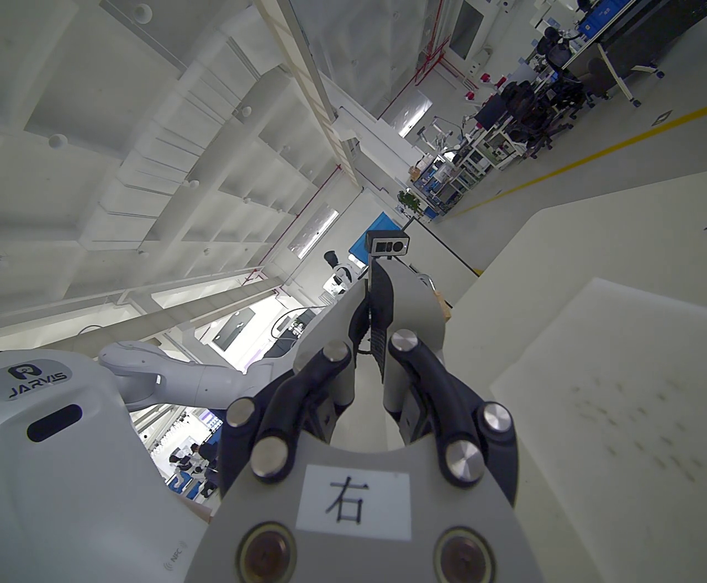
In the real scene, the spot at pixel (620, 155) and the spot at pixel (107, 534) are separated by 122.9 inches, point to point.
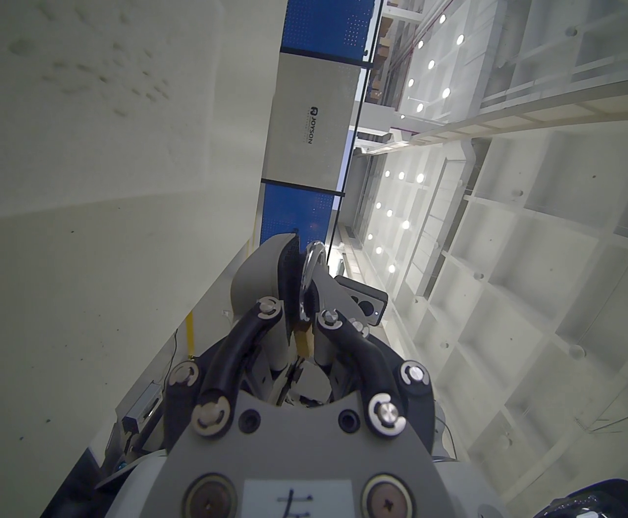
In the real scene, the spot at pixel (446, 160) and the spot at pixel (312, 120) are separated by 188.8 inches, point to point.
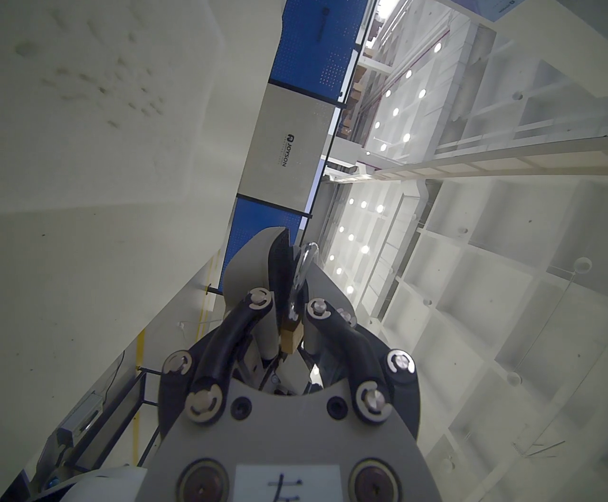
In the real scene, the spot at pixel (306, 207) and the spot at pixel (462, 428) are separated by 191.3 inches, point to point.
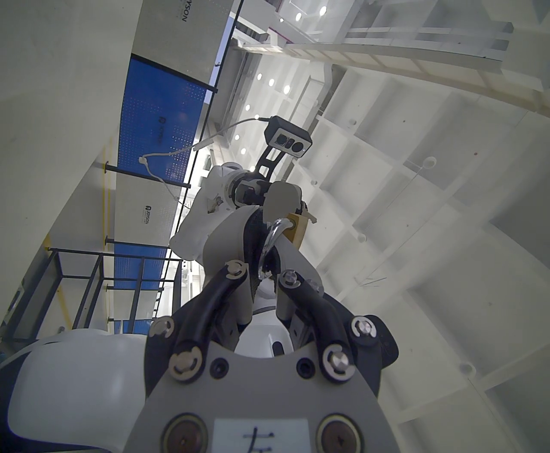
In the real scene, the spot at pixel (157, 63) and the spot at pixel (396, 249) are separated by 174.3 inches, point to point.
